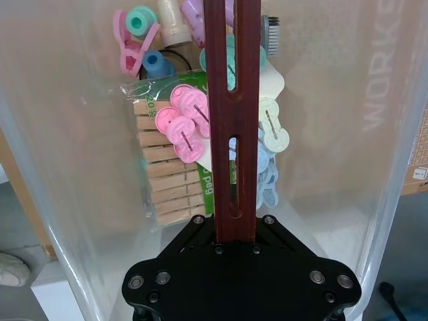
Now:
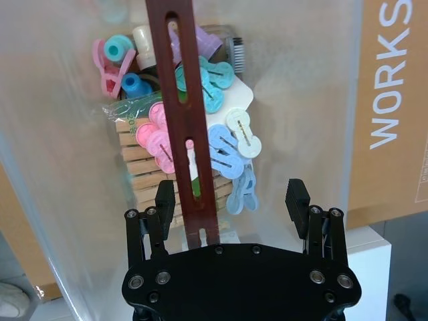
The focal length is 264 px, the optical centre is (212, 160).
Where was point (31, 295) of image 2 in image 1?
[32, 267]
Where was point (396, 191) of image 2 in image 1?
[384, 173]
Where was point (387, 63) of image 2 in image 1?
[382, 51]
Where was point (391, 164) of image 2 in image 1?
[381, 147]
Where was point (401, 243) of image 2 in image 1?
[389, 235]
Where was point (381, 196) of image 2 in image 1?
[370, 177]
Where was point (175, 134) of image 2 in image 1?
moved
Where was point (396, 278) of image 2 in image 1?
[381, 268]
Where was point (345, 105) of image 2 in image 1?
[341, 88]
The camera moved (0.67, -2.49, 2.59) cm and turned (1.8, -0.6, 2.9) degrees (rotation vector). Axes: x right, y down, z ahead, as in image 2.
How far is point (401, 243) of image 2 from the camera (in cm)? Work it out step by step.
In image 1: (389, 235)
Lens distortion: small
Without the rotation = (389, 235) rotated by (-1.8, 0.6, -2.9) degrees = (399, 235)
Disparity in y = 235 - 243 = -8 px, too small to triangulate
Depth by eye ~ 109.7 cm
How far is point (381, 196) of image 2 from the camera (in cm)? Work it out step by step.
In image 1: (370, 177)
Lens distortion: small
Without the rotation = (370, 177) rotated by (-1.8, 0.6, -2.9) degrees = (375, 177)
Disparity in y = 177 - 196 = -19 px
Pixels from centre = 177 - 160 = 17 px
Depth = (focal length * move down - pixels from centre * move ahead) / disparity = (264 * (-2.49) - 17 * 2.59) / (-19) = (-657.36 - 44.03) / (-19) = -701.39 / (-19) = 36.9 cm
